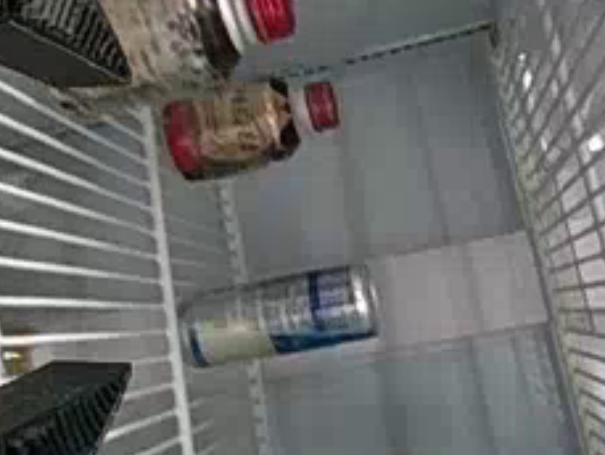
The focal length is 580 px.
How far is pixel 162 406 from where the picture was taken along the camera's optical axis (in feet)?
1.230

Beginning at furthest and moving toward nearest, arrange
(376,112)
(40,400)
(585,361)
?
(376,112) → (585,361) → (40,400)

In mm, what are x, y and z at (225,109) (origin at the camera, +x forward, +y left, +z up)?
(419, 55, 85)

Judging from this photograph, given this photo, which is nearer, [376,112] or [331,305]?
[331,305]

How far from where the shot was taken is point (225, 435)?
46.9 cm

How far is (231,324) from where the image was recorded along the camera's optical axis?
15.12 inches

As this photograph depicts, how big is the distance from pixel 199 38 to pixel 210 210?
27.5cm

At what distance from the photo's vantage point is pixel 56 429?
5.46 inches

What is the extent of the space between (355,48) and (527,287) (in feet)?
0.872

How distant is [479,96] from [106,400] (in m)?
0.477

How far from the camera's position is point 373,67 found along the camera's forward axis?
56.2 cm

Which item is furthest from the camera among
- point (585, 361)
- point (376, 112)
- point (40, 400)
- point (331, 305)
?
point (376, 112)

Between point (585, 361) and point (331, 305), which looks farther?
point (585, 361)

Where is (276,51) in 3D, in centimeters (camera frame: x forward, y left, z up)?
(50.9, 2.3, 15.6)

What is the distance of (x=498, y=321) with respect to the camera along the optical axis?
0.500m

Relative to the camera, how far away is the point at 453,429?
1.691 ft

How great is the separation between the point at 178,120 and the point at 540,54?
262 millimetres

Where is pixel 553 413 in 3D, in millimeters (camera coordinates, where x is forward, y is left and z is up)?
(497, -222, -165)

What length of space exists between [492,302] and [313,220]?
186 millimetres

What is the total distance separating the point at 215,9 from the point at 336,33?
0.796 ft

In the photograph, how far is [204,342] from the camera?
15.27 inches

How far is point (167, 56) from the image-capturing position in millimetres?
277
